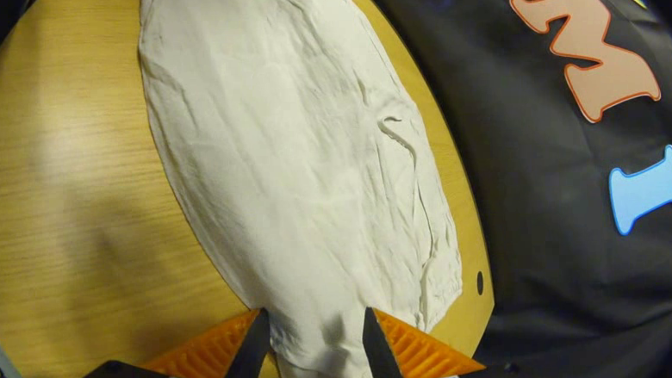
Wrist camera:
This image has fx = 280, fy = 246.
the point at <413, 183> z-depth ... 34 cm
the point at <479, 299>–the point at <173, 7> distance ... 71 cm
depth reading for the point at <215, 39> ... 17 cm
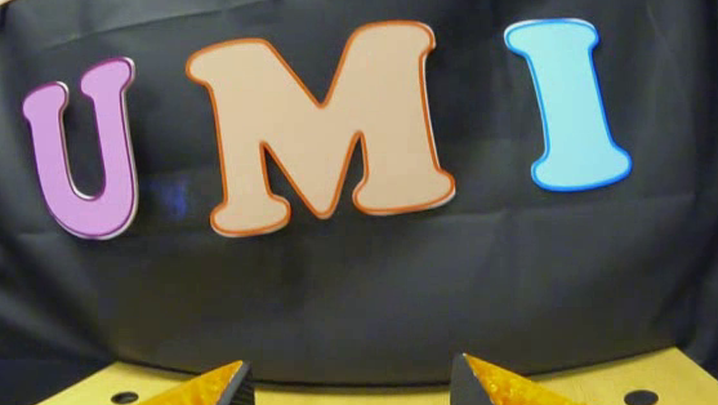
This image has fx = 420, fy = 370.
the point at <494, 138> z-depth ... 46 cm
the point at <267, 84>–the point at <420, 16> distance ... 20 cm
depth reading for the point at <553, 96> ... 44 cm
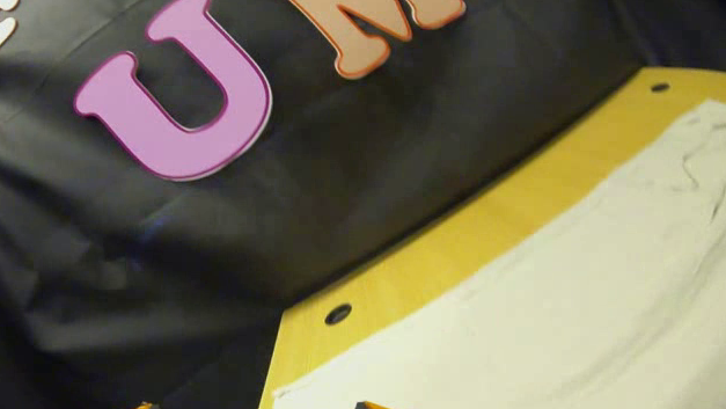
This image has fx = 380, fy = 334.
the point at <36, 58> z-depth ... 50 cm
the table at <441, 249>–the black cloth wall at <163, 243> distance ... 54 cm
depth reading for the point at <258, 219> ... 73 cm
